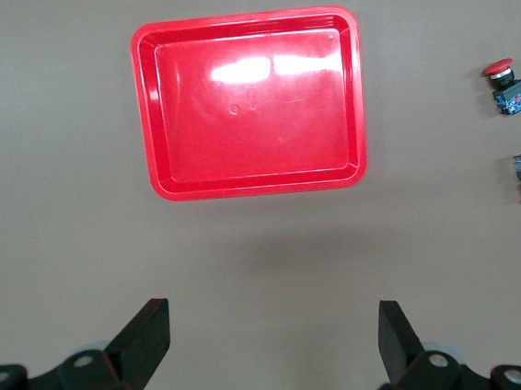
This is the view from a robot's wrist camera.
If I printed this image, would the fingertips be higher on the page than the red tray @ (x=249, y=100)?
no

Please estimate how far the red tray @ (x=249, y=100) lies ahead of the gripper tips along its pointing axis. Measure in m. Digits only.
0.400

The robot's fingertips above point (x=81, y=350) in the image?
yes

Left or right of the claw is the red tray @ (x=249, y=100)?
left

